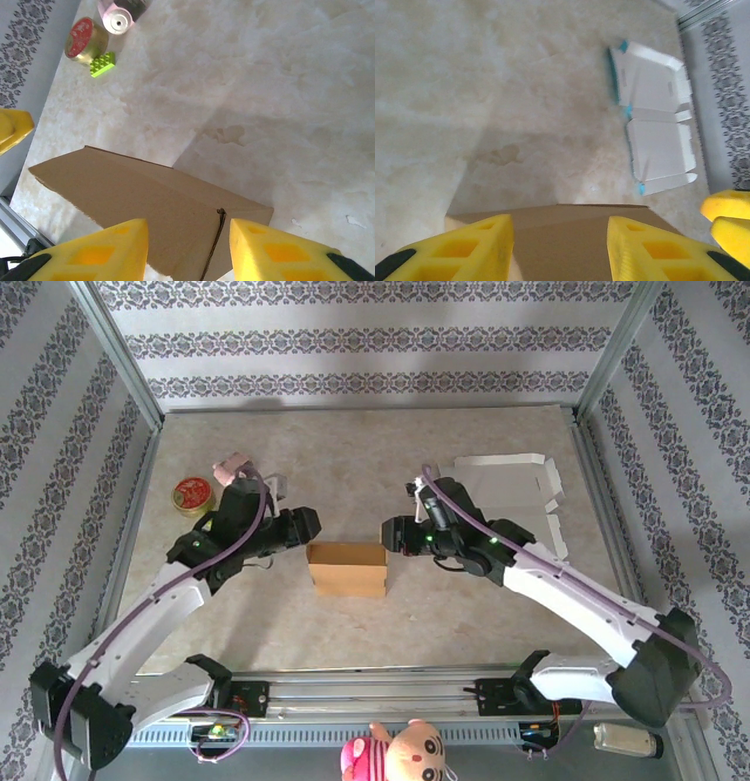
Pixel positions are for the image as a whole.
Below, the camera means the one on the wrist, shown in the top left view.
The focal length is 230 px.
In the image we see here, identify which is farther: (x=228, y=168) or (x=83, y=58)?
(x=83, y=58)

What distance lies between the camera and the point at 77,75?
534 millimetres

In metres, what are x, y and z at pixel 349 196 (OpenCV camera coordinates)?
(0.162, 0.053, 0.229)

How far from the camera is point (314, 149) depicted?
25.4 centimetres

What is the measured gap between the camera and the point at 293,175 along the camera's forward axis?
259 mm

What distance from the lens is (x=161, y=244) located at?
113 millimetres

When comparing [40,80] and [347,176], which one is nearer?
[347,176]

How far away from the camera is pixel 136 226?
0.265ft

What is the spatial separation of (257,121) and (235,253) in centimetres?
23.1

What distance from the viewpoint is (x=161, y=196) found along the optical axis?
15.1 centimetres

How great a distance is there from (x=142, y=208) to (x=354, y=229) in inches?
8.33

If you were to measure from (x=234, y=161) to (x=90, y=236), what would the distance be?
0.792ft

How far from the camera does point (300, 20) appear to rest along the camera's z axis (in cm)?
29.2

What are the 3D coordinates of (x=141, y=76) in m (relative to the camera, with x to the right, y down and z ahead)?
(-0.086, -0.122, 0.423)

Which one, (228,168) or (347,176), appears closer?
(347,176)

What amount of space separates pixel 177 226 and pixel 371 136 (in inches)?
8.83

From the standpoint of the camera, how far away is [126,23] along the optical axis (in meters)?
0.45

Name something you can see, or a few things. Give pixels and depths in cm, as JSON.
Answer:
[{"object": "green brick", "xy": [102, 64], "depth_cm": 46.9}]
